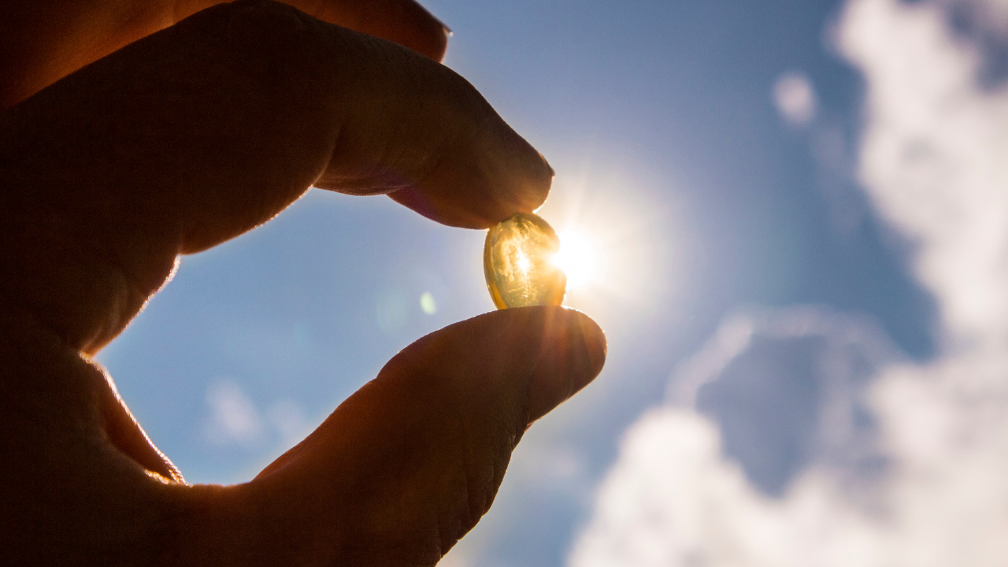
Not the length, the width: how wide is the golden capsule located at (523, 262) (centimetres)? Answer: approx. 1.1 centimetres
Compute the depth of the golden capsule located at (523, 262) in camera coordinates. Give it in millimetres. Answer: approx. 87 millimetres
